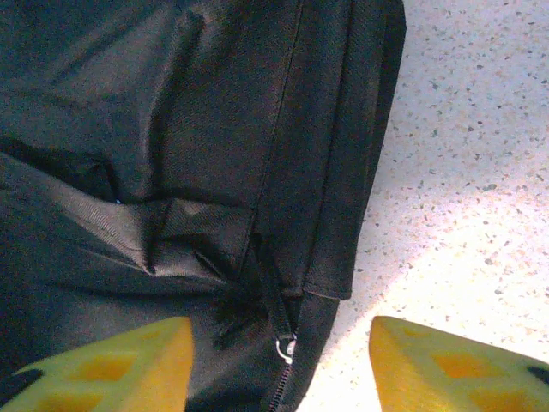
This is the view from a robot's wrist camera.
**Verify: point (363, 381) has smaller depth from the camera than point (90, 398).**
No.

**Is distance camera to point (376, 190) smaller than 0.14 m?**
No.

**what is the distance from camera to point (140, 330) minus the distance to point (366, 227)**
Depth difference is -0.139 m.

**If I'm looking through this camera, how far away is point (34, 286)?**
I'd estimate 0.229 m.

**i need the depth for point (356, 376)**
Maybe 0.207 m.

